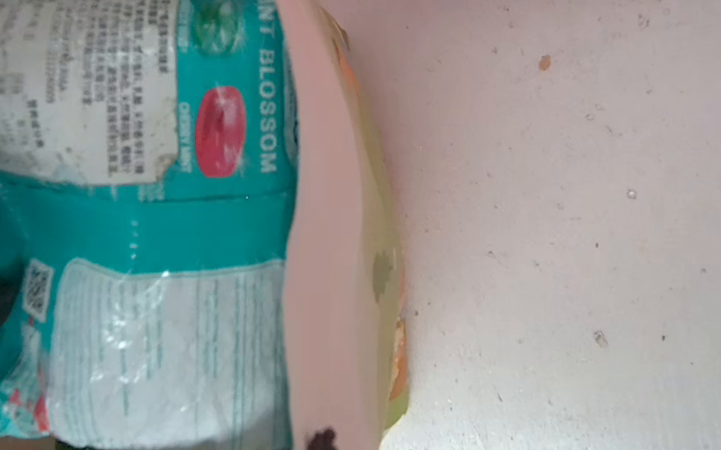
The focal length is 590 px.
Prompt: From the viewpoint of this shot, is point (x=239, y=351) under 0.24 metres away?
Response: Yes

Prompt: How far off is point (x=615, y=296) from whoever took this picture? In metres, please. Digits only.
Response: 0.326

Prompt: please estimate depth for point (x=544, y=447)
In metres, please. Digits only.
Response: 0.336

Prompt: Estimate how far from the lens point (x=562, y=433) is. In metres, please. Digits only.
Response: 0.333

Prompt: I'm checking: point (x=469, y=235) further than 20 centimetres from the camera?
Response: Yes

